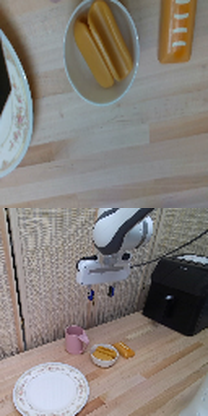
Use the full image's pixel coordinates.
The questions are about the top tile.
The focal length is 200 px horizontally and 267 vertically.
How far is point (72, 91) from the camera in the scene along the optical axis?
0.310 m

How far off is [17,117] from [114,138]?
15.9 cm

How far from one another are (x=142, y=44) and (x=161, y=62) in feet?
0.111

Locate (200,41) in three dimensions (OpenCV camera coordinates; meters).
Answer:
(0.135, -0.065, 0.284)

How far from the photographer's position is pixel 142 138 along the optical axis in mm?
334

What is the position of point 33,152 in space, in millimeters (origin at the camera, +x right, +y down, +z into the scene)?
(-121, 62, 345)

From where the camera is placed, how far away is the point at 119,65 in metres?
0.277

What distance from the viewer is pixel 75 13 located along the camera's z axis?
0.258 m

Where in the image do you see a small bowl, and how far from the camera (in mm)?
(86, 77), 292 mm

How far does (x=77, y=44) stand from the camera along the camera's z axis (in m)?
0.272

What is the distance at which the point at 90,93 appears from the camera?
28.3 cm

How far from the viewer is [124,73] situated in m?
0.280

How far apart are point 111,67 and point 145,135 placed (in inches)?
4.47

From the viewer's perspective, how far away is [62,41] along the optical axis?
0.285m

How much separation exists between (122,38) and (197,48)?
0.109 meters
